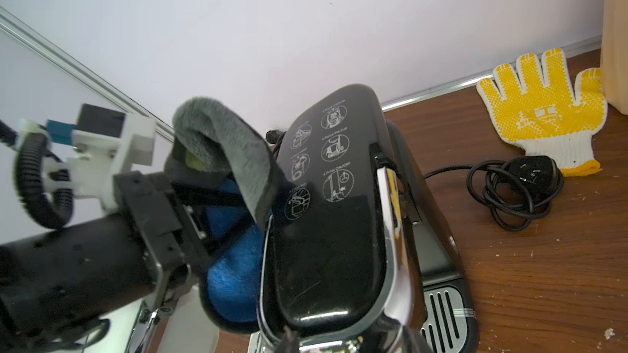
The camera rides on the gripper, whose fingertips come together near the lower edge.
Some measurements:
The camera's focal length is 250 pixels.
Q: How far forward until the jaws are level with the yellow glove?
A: about 0.297 metres
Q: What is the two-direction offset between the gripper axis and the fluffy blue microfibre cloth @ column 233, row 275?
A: left 0.085 metres, down 0.048 metres
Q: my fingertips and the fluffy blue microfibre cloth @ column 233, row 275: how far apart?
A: about 0.133 metres
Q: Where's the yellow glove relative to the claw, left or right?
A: right
